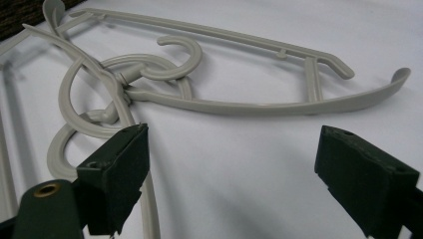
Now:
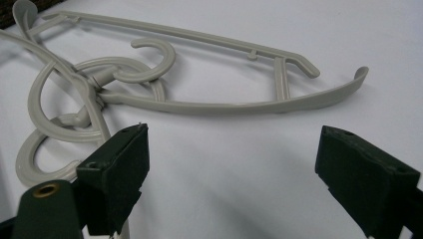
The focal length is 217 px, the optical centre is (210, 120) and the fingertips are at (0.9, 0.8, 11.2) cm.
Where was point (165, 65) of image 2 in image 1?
[191, 63]
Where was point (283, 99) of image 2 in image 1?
[315, 100]
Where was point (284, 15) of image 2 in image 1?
[314, 13]
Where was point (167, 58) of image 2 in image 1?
[193, 56]
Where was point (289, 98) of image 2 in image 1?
[322, 99]
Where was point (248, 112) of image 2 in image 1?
[278, 113]
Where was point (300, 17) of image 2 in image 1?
[331, 15]
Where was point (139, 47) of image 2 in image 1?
[165, 44]
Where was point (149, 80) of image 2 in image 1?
[175, 78]
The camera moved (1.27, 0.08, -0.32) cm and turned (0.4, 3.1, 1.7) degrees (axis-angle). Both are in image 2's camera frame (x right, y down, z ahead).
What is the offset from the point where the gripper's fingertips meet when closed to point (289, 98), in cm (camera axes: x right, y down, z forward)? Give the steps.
In image 1: (322, 99)
Lens distortion: small
Corrected for the turn = (322, 99) rotated by (-0.4, -3.1, -1.7) degrees = (307, 98)
Disparity in x = 307 - 289 = 18 px
Pixels from centre = 307 - 210 = 97 px
Depth = (focal length * move right - pixels from centre * move ahead) / disparity = (217 * 1.27 - 97 * (-0.32)) / 18 = (275.59 - (-31.04)) / 18 = 306.63 / 18 = 17.0 cm
Right of the camera = (x - centre x) * depth / focal length = (289 - 210) * 17.0 / 217 = 6.2 cm
Down from the camera = (y - centre y) * depth / focal length = (98 - 120) * 17.0 / 217 = -1.7 cm
Offset = (right, down, depth) - fingertips = (6.2, -1.7, 17.0) - (0.9, 0.8, 11.2) = (5.3, -2.5, 5.8) cm
Between the fingers? no
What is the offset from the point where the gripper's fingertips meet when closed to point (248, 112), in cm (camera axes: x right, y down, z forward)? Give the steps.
In image 1: (278, 113)
Lens distortion: small
Corrected for the turn = (278, 113) rotated by (-0.4, -3.1, -1.7) degrees = (265, 113)
Disparity in x = 265 - 248 = 17 px
Pixels from centre = 265 - 210 = 55 px
Depth = (focal length * move right - pixels from centre * move ahead) / disparity = (217 * 1.27 - 55 * (-0.32)) / 17 = (275.59 - (-17.6)) / 17 = 293.19 / 17 = 17.2 cm
Right of the camera = (x - centre x) * depth / focal length = (248 - 210) * 17.2 / 217 = 3.0 cm
Down from the camera = (y - centre y) * depth / focal length = (112 - 120) * 17.2 / 217 = -0.6 cm
Offset = (right, down, depth) - fingertips = (3.0, -0.6, 17.2) - (0.9, 0.8, 11.2) = (2.1, -1.4, 6.0) cm
Between the fingers? no
